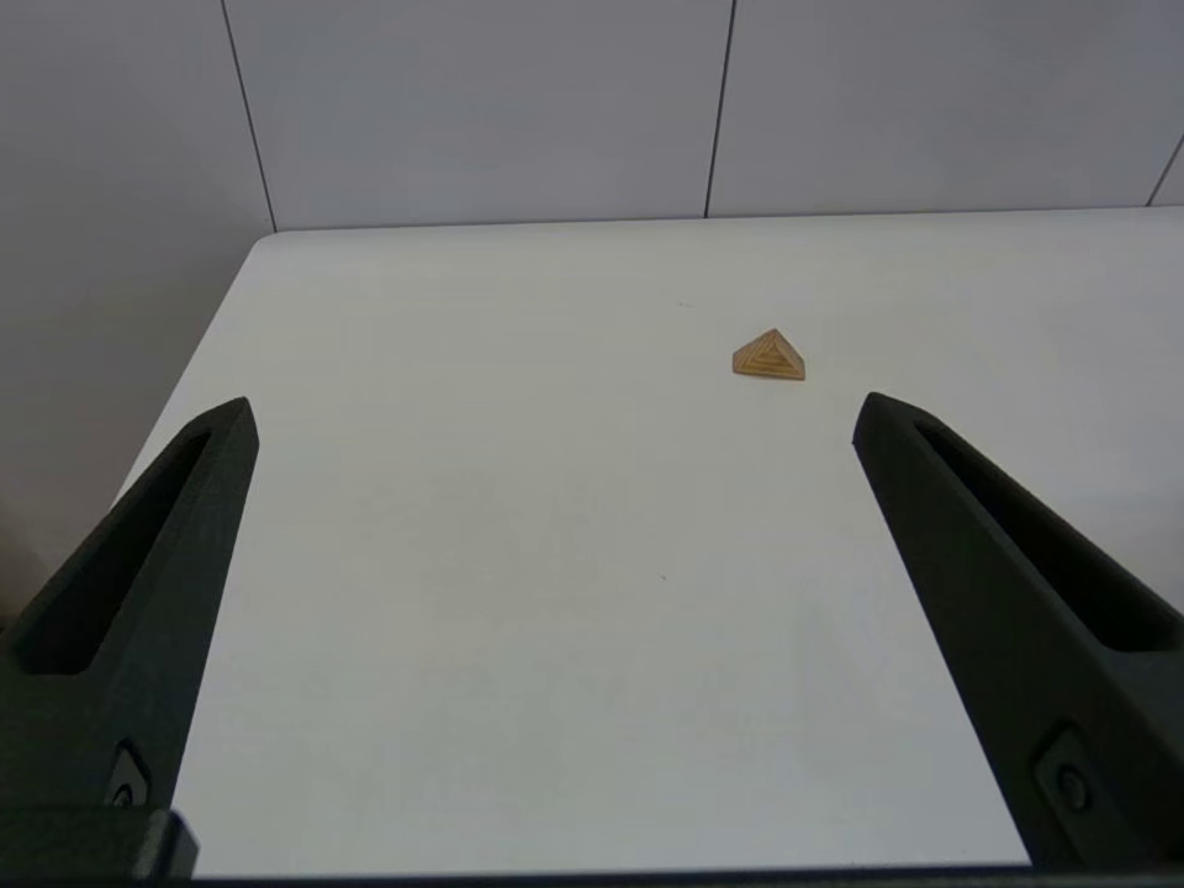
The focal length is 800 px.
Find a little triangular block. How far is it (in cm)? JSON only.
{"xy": [768, 358], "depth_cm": 53.9}
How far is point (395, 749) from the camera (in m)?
0.342
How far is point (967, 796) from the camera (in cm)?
32.3
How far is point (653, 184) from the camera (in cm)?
70.0
